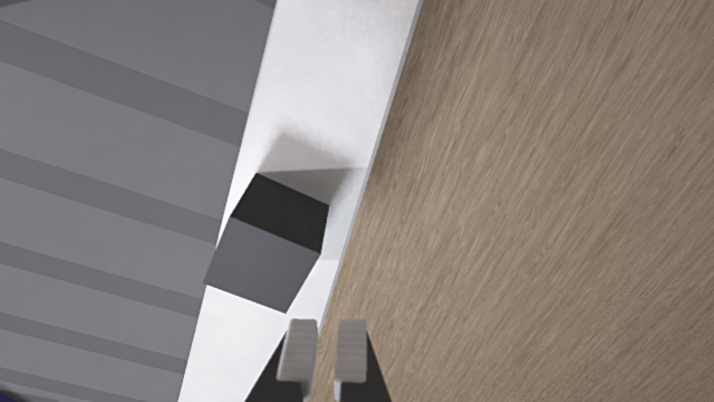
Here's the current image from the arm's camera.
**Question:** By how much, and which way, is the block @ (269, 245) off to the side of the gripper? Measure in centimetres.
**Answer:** 2.6 to the left

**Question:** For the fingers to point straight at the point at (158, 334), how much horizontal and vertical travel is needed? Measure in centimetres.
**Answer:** 11.3 to the left; 9.7 down

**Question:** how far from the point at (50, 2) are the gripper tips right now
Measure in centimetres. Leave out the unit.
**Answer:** 15.3

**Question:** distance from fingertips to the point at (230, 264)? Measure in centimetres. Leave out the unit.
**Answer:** 5.9

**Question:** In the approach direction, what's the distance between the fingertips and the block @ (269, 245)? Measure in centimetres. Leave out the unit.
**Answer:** 3.9

